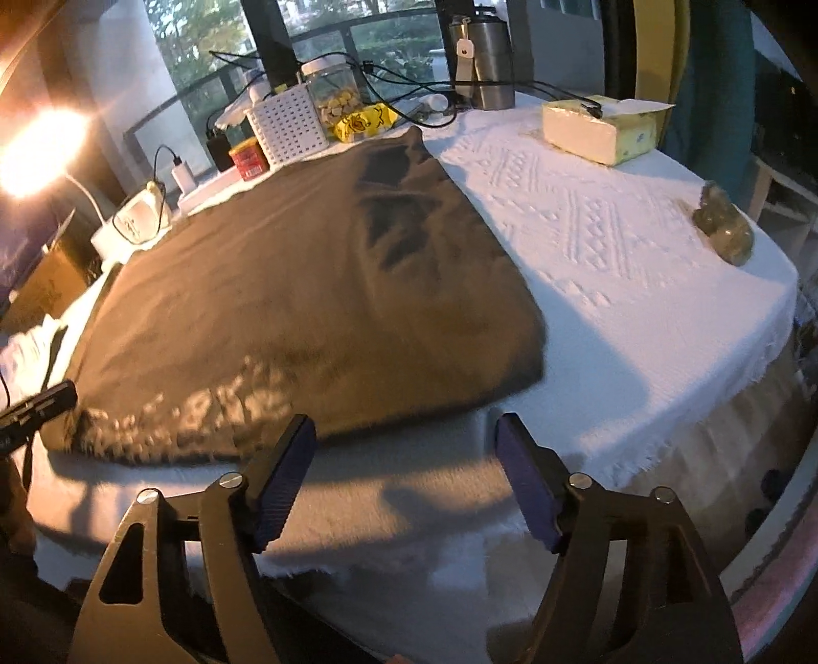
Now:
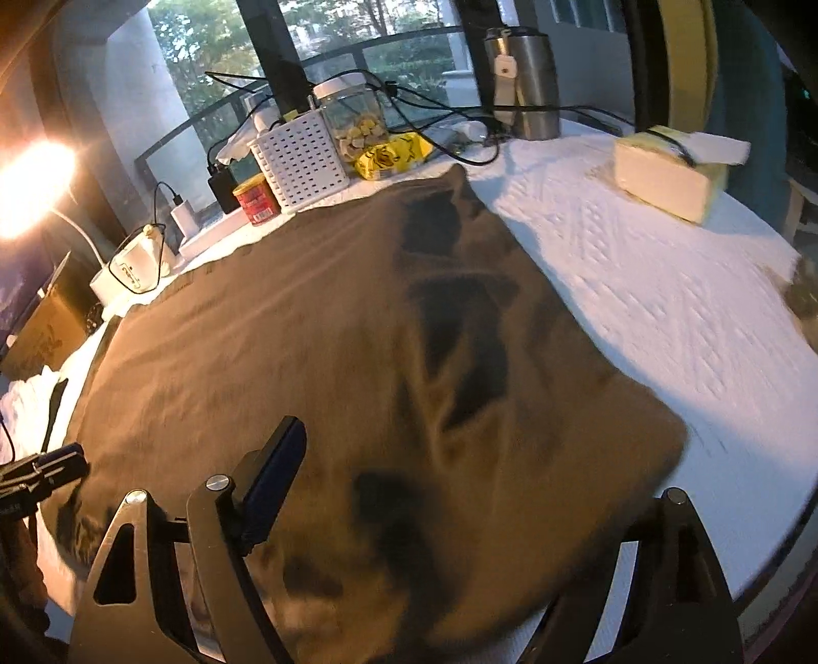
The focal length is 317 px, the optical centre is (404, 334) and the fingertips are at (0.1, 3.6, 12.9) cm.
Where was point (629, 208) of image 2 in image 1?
[552, 156]
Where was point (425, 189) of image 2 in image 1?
[386, 144]
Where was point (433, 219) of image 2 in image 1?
[388, 164]
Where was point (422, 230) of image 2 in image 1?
[378, 170]
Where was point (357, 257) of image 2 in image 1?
[327, 190]
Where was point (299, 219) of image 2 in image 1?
[284, 170]
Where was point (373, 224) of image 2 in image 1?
[341, 168]
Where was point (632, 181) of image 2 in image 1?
[555, 135]
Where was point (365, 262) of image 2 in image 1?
[334, 190]
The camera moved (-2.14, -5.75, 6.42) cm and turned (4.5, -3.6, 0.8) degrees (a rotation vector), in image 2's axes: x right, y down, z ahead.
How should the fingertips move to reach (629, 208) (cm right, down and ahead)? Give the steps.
In image 1: (552, 156)
Lens distortion: too large to triangulate
Estimated depth ~ 19.1 cm
Right of the camera ~ 18.0 cm
Down from the camera ~ -10.0 cm
Offset = (right, down, depth) - fingertips = (18.0, -10.0, 19.1) - (0.1, 3.6, 12.9) = (17.9, -13.6, 6.2) cm
Is that point where the fingertips would close? no
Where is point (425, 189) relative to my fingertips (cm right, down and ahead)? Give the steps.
In image 1: (386, 144)
Lens distortion: too large to triangulate
Estimated depth ~ 24.6 cm
Right of the camera ~ 1.7 cm
Down from the camera ~ -12.1 cm
Offset = (right, down, depth) - fingertips = (1.7, -12.1, 24.6) - (0.1, 3.6, 12.9) = (1.6, -15.7, 11.7) cm
Is that point where the fingertips would close? no
